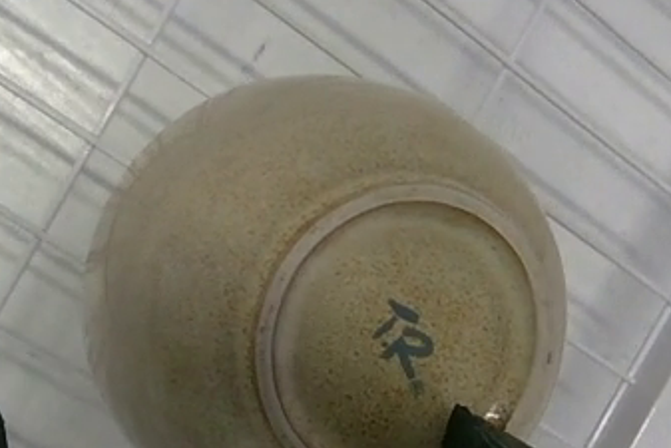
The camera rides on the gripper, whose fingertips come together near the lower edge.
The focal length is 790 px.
Estimate the left/right move needed to align the gripper with the cream bowl near (313, 297). Tell me briefly. Best guess: 1.7 cm right.
Looking down the gripper's axis, how far ahead of the tips is the cream bowl near (313, 297)? Tell me briefly. Looks like 1.3 cm.
